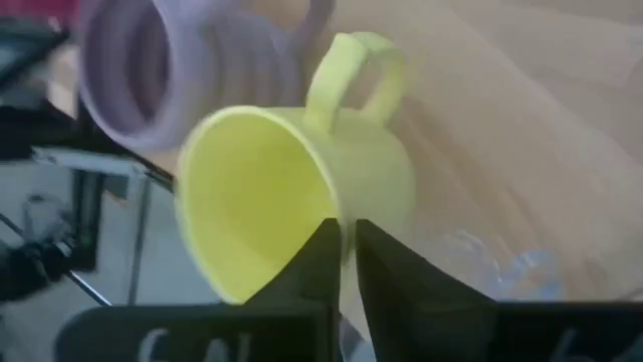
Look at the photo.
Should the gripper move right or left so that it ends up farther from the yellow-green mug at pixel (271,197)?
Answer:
right
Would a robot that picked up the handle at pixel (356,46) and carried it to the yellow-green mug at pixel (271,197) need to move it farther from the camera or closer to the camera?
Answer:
farther
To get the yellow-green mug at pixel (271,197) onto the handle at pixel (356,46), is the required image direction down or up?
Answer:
up
